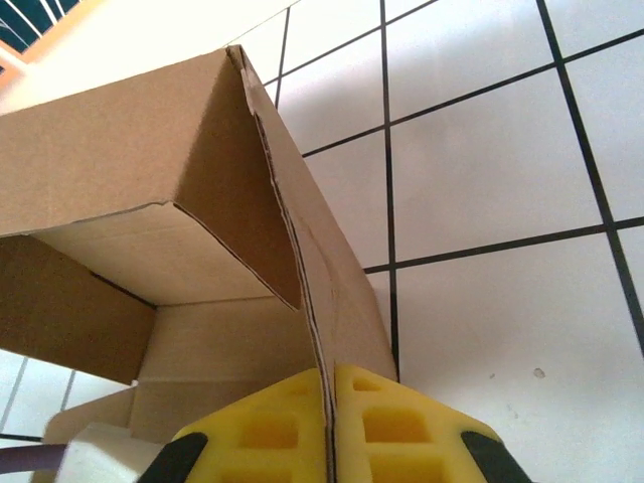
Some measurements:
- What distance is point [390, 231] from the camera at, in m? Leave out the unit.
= 0.227
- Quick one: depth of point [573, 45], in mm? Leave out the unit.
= 211
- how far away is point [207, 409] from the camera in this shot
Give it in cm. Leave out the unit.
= 21.5
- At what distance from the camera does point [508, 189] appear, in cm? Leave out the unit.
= 19.9
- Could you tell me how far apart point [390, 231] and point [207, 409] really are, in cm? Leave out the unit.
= 14.1
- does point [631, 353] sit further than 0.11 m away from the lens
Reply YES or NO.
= YES.
